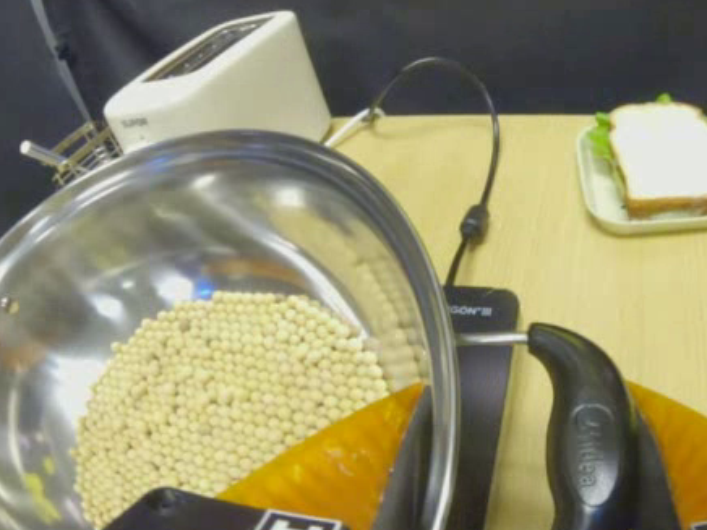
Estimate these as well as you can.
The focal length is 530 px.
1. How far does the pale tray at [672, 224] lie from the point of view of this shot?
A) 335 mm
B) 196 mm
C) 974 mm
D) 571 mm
A
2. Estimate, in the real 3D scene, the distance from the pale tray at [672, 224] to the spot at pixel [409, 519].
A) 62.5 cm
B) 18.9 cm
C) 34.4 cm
C
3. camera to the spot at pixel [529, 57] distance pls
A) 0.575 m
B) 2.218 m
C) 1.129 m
A
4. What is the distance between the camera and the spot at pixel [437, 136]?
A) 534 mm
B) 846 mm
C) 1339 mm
A
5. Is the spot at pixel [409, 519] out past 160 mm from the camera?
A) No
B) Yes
A
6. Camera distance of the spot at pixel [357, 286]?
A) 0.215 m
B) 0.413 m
A
